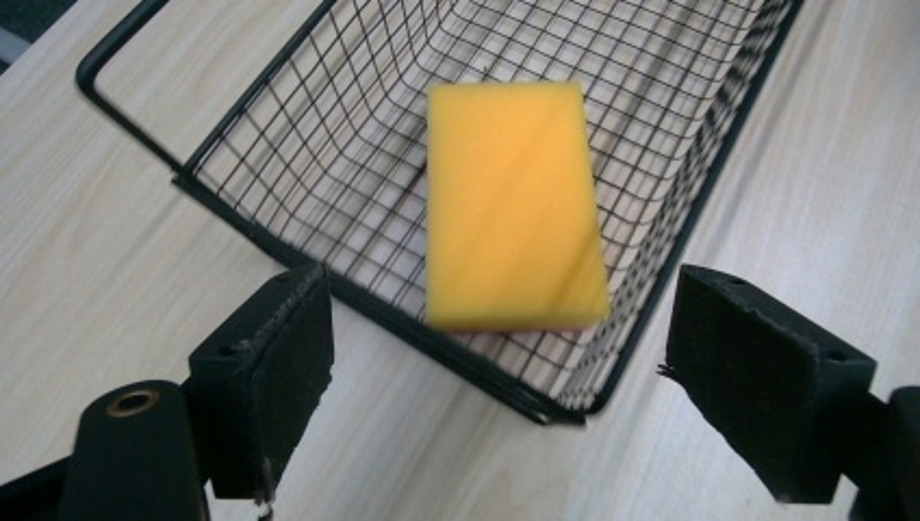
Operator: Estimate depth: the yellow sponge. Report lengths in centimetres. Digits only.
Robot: 18.3
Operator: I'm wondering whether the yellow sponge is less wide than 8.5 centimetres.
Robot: Yes
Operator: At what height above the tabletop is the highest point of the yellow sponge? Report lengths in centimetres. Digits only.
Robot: 3.6
